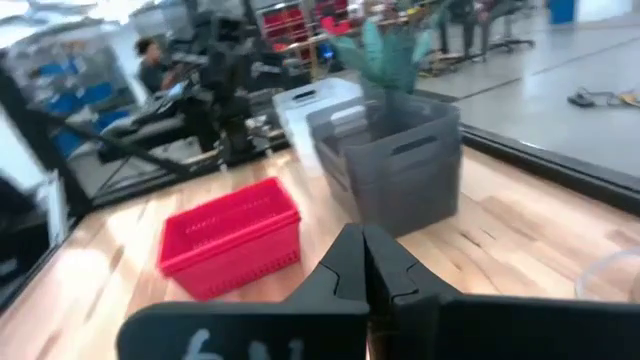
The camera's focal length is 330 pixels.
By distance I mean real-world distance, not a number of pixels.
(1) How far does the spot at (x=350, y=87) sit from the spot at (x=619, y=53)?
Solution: 3891mm.
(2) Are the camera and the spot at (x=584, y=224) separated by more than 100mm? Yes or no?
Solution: Yes.
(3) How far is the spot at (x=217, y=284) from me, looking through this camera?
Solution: 350mm.
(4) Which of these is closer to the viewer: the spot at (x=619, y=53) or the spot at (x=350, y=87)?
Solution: The spot at (x=350, y=87).
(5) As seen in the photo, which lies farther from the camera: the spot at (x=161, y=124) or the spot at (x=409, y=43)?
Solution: The spot at (x=161, y=124).
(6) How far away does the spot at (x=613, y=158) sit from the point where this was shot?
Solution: 1780mm.
